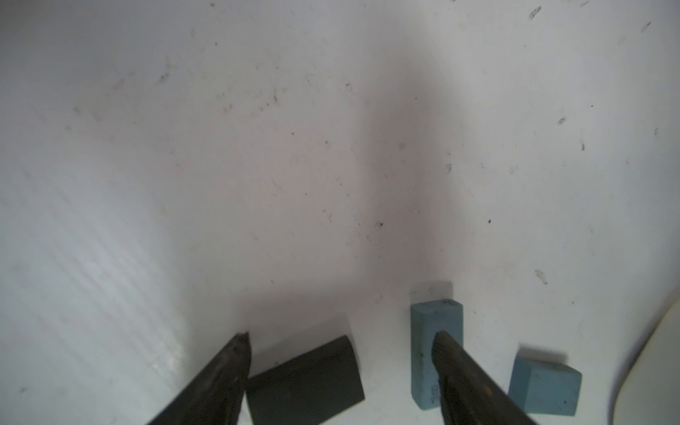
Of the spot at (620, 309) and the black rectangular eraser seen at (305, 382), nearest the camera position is the black rectangular eraser seen at (305, 382).
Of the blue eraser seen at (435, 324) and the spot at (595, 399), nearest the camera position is the blue eraser seen at (435, 324).
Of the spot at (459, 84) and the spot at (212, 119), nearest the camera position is the spot at (212, 119).
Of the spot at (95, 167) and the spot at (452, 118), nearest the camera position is the spot at (95, 167).
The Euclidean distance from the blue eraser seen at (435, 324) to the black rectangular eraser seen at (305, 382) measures 6.3 centimetres.
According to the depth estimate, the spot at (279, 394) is 9.3 centimetres from the camera.
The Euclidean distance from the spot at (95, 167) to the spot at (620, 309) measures 30.7 centimetres.
